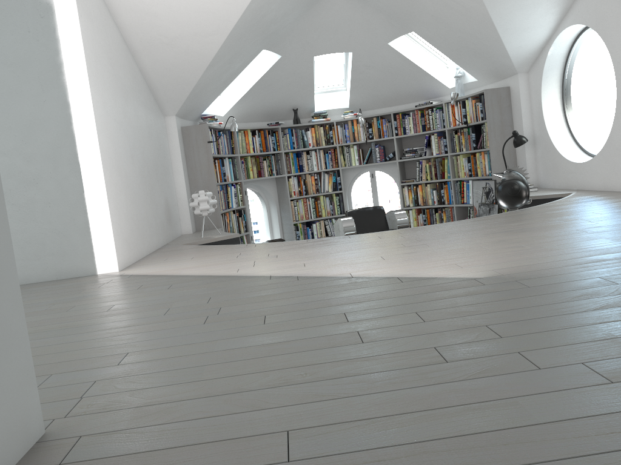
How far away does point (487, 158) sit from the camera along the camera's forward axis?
289 inches

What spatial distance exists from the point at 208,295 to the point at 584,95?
3126cm

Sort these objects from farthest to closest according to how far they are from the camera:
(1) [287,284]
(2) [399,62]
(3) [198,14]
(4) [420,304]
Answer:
(2) [399,62] > (3) [198,14] > (1) [287,284] > (4) [420,304]

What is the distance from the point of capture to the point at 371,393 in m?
1.35

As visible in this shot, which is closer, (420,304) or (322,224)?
(420,304)

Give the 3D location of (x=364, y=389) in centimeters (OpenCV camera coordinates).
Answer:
(14, 44, 138)

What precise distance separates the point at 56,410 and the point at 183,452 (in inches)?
21.5

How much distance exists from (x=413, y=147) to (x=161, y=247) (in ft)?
15.8

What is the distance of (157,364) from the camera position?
1787 millimetres

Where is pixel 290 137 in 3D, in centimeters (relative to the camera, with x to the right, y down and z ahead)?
(-33, -127, 860)

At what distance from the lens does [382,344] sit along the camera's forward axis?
66.9 inches

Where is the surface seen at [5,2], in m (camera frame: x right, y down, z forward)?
(-2.24, -1.57, 3.94)

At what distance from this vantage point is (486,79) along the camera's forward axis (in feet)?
24.4

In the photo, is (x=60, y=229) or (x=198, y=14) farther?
(x=198, y=14)

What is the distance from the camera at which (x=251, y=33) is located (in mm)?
5937

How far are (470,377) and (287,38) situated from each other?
6.49 metres

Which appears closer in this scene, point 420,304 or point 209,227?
point 420,304

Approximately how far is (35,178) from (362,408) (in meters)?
3.62

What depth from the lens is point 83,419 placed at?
55.6 inches

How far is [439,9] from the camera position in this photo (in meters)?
6.05

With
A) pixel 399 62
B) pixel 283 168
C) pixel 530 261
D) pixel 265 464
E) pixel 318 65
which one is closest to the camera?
pixel 265 464

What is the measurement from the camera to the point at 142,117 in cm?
549

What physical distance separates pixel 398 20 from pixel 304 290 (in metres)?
5.28
